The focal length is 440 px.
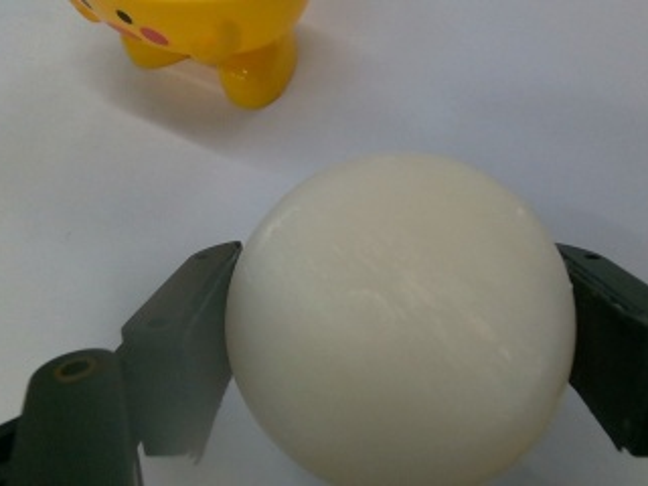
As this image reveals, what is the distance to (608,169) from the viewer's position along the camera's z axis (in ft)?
0.495

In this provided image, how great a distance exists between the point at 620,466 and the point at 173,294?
125mm

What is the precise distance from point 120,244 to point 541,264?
15.7 centimetres

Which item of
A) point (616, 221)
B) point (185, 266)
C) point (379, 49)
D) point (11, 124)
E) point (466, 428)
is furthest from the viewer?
point (11, 124)

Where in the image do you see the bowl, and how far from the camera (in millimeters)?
(199, 35), 155 millimeters

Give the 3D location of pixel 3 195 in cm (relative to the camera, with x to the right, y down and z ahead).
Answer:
(-14.0, -2.1, 20.1)

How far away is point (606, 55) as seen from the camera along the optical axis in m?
0.172

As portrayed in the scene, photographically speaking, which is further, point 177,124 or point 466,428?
point 177,124

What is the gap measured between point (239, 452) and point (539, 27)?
0.204 metres

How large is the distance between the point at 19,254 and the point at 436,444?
0.185 meters

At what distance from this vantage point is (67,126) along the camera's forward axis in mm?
212

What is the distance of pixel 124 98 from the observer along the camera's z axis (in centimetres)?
21.3

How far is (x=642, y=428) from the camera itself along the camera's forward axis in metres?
0.065

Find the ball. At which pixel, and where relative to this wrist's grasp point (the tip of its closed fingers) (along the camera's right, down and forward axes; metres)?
(401, 325), offset (-0.004, 0.007, -0.042)

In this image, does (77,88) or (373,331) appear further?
(77,88)

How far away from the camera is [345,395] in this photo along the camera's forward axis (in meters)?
0.070

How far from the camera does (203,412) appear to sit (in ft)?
0.248

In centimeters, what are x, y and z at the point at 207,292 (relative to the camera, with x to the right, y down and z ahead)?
(-2.1, 0.9, 8.0)

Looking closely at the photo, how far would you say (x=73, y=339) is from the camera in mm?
164
